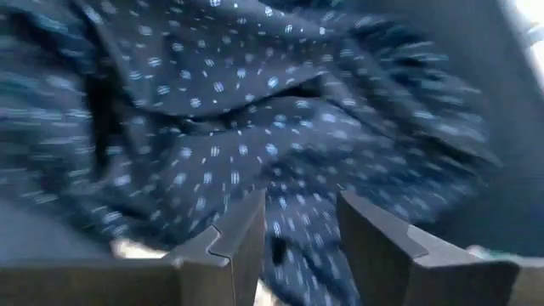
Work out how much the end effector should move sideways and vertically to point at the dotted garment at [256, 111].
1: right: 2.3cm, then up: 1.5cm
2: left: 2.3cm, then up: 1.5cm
2
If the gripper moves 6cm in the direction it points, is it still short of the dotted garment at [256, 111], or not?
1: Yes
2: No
1
